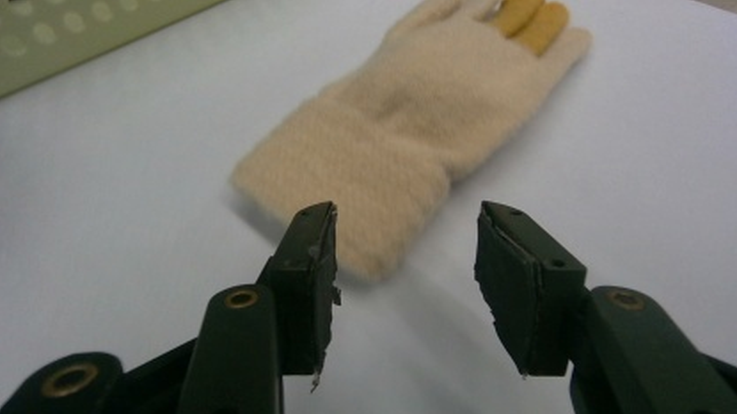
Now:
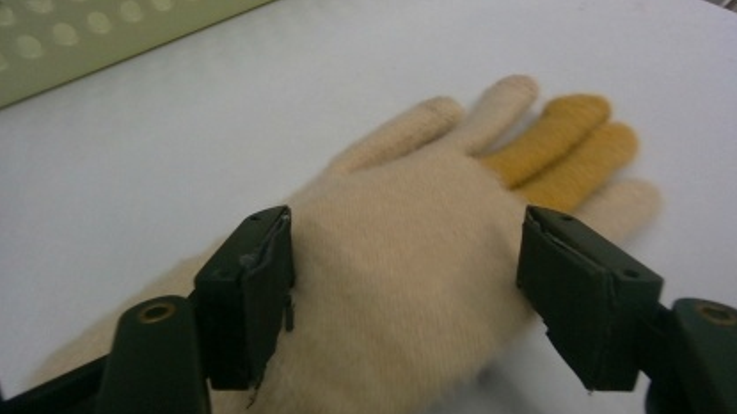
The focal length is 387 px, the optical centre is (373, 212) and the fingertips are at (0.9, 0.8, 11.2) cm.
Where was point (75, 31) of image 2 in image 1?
[82, 18]
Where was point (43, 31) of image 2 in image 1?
[56, 18]
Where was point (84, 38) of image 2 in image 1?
[89, 25]
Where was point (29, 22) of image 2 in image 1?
[43, 11]
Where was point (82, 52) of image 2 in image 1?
[87, 38]
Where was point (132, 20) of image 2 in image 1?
[127, 10]
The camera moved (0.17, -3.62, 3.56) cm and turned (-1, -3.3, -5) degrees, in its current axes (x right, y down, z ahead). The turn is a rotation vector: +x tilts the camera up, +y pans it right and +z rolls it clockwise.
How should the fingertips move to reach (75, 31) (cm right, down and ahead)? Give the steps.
Same point in image 1: (82, 18)
Lens distortion: small
With the camera's turn undone = (82, 18) rotated by (1, 3.3, 5) degrees = (130, -6)
Parallax in x = 130 - 75 = 55 px
Pixels from centre = 130 - 373 = -243 px
Depth = (focal length × move right - pixels from centre × move ahead) / parallax = (387 × 0.17 - (-243) × 3.56) / 55 = (65.79 - (-865.08)) / 55 = 930.87 / 55 = 16.9 cm
Right of the camera ≈ -13.2 cm
Down from the camera ≈ -8.0 cm
From the fingertips = (right, down, depth) - fingertips = (-13.2, -8.0, 16.9) - (0.9, 0.8, 11.2) = (-14.1, -8.8, 5.7) cm
If I closed now, would that point be between the fingertips? no
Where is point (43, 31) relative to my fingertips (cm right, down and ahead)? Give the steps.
Same point in image 1: (56, 18)
Lens distortion: small
With the camera's turn undone = (56, 18) rotated by (1, 3.3, 5) degrees = (106, -7)
Parallax in x = 106 - 43 = 63 px
Pixels from centre = 106 - 373 = -267 px
Depth = (focal length × move right - pixels from centre × move ahead) / parallax = (387 × 0.17 - (-267) × 3.56) / 63 = (65.79 - (-950.52)) / 63 = 1016.31 / 63 = 16.1 cm
Right of the camera = (x - centre x) × depth / focal length = (43 - 373) × 16.1 / 387 = -13.7 cm
Down from the camera = (y - centre y) × depth / focal length = (31 - 212) × 16.1 / 387 = -7.5 cm
From the fingertips = (right, down, depth) - fingertips = (-13.7, -7.5, 16.1) - (0.9, 0.8, 11.2) = (-14.6, -8.3, 4.9) cm
If I closed now, would that point be between the fingertips? no
